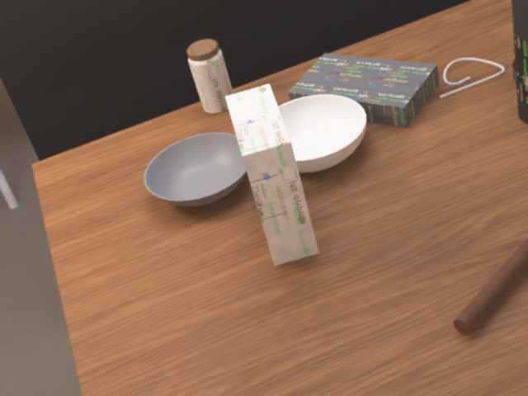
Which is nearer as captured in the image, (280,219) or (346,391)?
(346,391)

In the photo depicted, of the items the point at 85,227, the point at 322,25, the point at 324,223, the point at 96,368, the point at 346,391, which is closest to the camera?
the point at 346,391

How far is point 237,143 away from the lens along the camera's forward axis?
4.867ft

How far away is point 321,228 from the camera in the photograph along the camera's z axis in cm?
131.9

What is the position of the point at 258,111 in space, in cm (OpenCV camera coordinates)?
(-0.8, -12.1, 123.4)

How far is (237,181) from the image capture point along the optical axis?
54.72 inches

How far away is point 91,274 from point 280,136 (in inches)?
15.56

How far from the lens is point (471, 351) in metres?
1.074

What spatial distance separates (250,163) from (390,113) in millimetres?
394

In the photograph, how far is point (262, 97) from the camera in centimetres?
126.2

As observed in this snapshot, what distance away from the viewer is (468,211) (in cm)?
127.6

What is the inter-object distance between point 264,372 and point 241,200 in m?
0.369

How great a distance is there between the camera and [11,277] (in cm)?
251.6

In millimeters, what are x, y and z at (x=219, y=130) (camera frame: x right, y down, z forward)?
(-80, -122, 1599)

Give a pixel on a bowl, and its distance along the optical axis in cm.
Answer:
(322, 129), 151.0 cm

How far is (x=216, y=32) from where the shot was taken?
1.913 m

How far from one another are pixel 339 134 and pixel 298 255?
0.301 metres

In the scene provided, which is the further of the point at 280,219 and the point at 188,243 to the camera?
the point at 188,243
